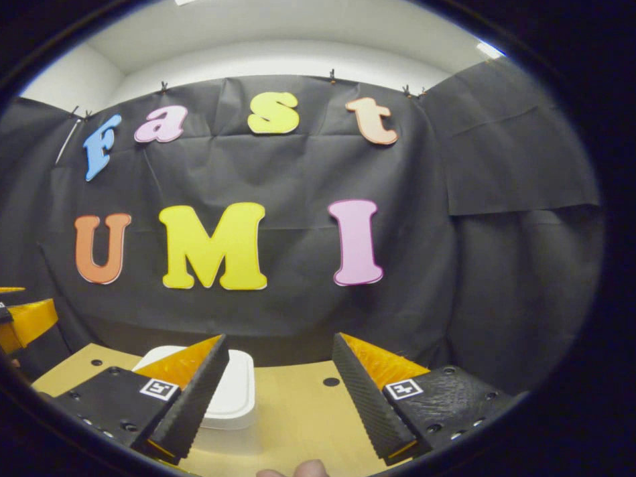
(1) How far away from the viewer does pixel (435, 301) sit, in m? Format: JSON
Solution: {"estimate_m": 0.694}
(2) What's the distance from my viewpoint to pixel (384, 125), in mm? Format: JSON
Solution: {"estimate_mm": 697}
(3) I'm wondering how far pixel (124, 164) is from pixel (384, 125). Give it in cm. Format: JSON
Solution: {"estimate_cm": 102.8}
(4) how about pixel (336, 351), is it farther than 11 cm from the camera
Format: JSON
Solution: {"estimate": true}
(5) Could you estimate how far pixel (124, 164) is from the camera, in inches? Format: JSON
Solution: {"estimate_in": 20.5}
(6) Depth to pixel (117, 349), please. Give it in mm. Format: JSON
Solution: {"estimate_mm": 441}
